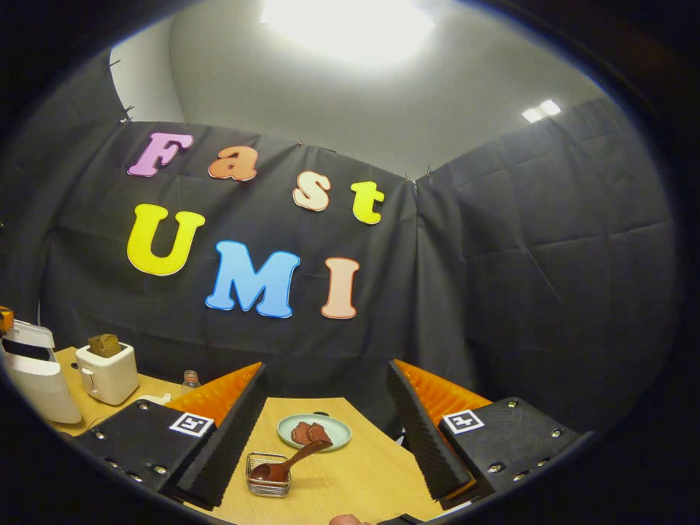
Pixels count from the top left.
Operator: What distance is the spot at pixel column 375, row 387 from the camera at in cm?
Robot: 98.3 cm.
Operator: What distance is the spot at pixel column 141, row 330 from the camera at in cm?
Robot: 64.2 cm.
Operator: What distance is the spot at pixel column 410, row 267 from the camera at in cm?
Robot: 128.0 cm.
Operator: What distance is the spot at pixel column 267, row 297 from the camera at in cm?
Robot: 93.0 cm.
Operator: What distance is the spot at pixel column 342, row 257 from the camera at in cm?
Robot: 112.7 cm.
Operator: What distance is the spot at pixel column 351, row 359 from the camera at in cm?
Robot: 99.6 cm.
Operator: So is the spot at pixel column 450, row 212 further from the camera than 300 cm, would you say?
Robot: No.
